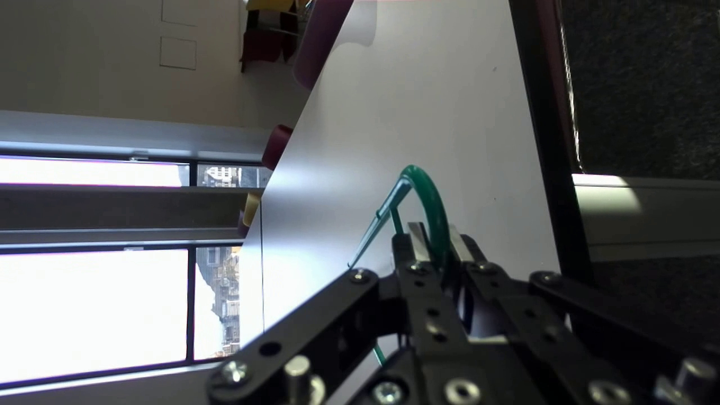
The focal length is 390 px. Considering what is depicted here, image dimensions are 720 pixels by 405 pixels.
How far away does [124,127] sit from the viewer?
284.7cm

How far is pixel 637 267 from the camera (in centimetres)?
89.4

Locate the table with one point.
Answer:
[450, 101]

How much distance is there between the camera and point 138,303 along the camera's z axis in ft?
10.578

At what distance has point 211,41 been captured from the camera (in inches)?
120.40

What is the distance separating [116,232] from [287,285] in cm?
258.9

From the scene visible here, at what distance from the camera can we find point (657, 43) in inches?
34.12

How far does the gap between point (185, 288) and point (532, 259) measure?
357.6 centimetres

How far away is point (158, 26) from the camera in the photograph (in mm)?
2930

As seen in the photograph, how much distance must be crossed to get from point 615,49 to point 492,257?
0.958 meters

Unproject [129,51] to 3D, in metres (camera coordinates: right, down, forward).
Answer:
(-1.640, -1.101, 2.815)

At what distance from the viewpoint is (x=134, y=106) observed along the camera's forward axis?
9.072 ft

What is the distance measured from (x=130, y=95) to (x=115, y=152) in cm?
77.8

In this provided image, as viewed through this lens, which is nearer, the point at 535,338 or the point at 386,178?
the point at 535,338

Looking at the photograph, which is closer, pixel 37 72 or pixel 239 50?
pixel 37 72

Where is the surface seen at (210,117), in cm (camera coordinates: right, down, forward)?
(-109.8, -64.8, 294.6)

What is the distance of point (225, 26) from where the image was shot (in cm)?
313.0

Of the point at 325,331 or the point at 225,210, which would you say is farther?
the point at 225,210

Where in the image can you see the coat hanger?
(436, 213)
